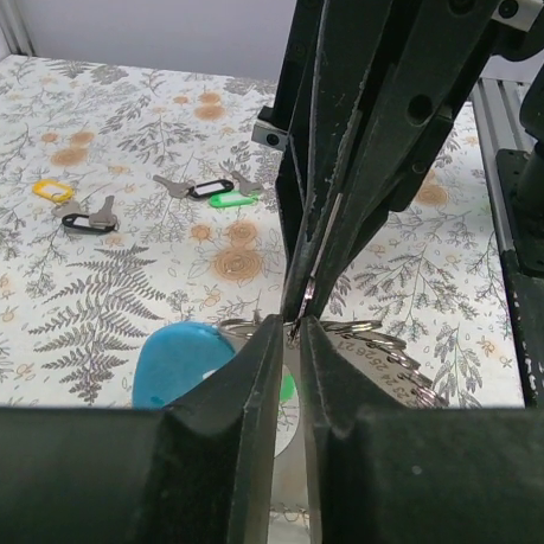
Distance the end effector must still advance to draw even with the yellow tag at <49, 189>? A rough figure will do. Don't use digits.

twenty-eight centimetres

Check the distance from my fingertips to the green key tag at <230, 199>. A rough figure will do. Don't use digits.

thirty-four centimetres

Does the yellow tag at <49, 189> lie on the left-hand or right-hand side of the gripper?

left

